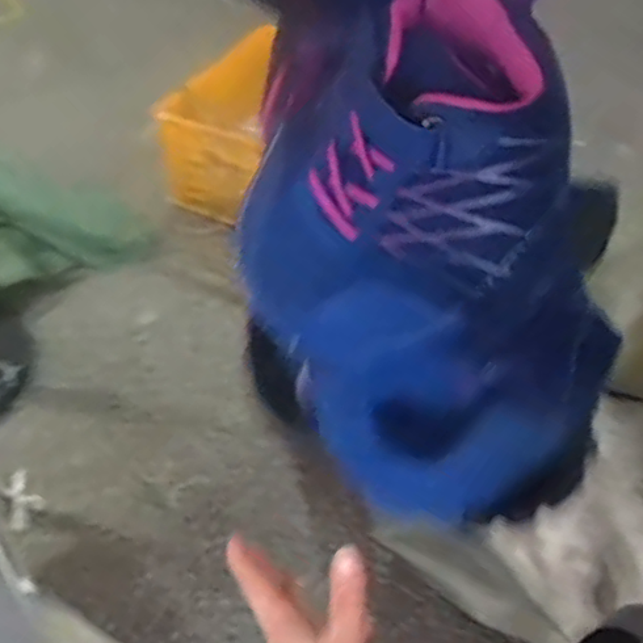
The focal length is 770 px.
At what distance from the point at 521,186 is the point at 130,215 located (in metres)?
1.93

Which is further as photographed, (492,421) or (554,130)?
(492,421)

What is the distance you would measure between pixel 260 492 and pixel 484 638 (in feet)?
1.71

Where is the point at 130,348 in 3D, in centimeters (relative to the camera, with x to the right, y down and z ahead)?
(-47.4, 6.6, 195.3)

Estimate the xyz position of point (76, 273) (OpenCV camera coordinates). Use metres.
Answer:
(-0.662, -0.131, 2.126)

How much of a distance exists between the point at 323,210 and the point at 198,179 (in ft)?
6.20

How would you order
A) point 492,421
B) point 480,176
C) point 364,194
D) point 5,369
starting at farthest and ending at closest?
point 5,369
point 492,421
point 364,194
point 480,176

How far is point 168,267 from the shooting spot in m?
2.17

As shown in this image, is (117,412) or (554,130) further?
(117,412)

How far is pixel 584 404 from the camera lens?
43.2cm

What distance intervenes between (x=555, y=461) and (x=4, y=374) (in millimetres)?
1578

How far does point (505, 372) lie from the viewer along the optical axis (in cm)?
43.3

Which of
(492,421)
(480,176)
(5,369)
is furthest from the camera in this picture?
(5,369)

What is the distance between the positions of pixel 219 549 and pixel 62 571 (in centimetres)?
29.6

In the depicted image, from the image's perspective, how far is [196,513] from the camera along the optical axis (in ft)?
5.28

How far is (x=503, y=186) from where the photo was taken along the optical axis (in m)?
0.32

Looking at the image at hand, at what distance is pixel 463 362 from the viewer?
17.15 inches

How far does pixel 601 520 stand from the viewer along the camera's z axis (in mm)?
1058

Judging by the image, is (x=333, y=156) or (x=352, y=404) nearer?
(x=333, y=156)

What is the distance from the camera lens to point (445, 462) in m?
0.47

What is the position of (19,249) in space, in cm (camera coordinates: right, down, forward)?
(-79.2, -18.9, 206.2)

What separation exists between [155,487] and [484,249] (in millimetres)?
1437

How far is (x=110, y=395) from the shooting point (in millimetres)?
1842
